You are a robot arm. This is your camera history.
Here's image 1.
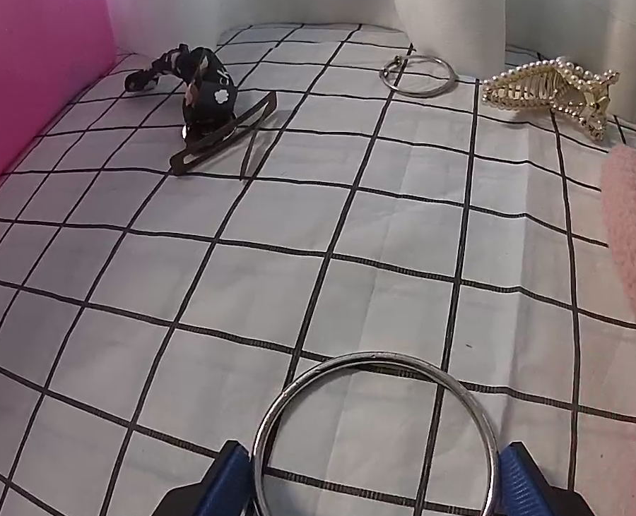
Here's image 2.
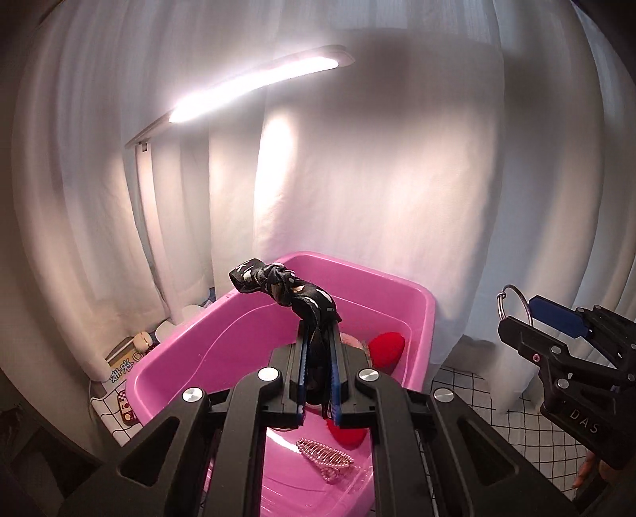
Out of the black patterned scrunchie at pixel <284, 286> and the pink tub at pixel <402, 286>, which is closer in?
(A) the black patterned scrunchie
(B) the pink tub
A
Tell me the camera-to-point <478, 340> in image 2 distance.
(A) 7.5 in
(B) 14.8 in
B
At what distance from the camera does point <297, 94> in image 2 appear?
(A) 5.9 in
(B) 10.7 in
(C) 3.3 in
B
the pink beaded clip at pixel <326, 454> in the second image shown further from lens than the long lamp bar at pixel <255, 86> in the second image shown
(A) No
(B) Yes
B
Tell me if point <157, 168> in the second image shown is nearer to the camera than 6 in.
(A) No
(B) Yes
A
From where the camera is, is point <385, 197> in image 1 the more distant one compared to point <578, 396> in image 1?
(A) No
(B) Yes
B
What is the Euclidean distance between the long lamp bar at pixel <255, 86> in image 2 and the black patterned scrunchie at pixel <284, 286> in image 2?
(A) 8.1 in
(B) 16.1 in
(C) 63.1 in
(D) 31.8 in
A
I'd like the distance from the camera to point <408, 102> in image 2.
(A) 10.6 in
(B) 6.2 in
A
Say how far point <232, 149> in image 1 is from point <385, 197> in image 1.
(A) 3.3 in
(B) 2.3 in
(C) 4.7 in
A
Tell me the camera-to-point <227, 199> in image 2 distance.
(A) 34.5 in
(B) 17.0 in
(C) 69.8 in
B
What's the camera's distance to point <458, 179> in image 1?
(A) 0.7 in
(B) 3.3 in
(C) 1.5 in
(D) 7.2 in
D
